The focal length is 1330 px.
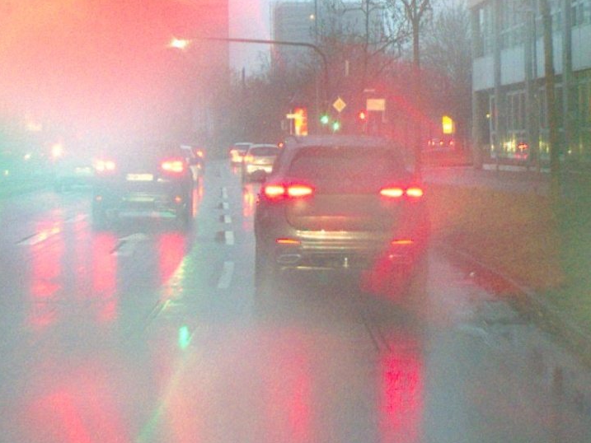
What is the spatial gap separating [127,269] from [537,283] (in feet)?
43.3

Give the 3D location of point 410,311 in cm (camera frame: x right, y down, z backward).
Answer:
(115, 86, -1326)

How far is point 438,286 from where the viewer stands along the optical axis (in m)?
13.3

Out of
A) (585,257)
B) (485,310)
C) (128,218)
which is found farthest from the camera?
(128,218)

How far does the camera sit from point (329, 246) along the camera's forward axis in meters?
13.3

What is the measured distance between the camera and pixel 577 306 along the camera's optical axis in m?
11.3

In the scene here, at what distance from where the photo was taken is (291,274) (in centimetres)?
1331

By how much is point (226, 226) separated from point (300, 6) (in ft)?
7.26

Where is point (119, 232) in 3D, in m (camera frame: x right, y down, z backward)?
(-3.28, 0.19, -25.30)

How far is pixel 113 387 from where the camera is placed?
8764 mm

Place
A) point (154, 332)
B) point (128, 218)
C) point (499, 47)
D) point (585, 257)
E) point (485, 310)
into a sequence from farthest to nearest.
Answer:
point (499, 47)
point (128, 218)
point (585, 257)
point (485, 310)
point (154, 332)

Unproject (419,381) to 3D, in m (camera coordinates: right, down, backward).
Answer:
(1.24, 1.51, -13.27)

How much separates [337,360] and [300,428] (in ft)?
2.37

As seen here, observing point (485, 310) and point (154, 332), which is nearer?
point (154, 332)

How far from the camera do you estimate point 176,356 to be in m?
9.71

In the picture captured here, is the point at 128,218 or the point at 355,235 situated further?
the point at 128,218

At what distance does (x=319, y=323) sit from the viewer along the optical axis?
13.3m

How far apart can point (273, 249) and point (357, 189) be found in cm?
101

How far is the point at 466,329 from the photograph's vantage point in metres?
13.2

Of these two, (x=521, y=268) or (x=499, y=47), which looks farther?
(x=499, y=47)

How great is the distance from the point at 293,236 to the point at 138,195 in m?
12.3

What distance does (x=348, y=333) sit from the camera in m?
13.4

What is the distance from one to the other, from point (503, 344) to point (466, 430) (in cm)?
88
